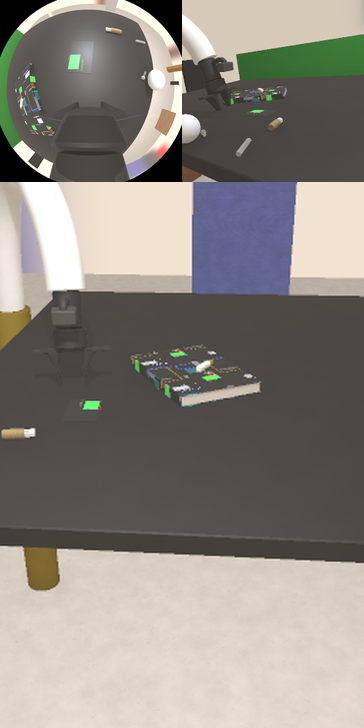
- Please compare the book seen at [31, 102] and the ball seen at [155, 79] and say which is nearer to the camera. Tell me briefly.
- The ball is in front.
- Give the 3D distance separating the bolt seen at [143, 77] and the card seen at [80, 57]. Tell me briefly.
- 6.2 inches
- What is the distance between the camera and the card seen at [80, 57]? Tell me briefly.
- Its depth is about 4.6 inches.
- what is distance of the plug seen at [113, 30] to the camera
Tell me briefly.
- Looks like 3.9 inches.
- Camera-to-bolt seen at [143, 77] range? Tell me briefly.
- Roughly 4.3 inches from the viewpoint.
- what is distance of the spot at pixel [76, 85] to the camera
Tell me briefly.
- Somewhere near 4.8 inches.
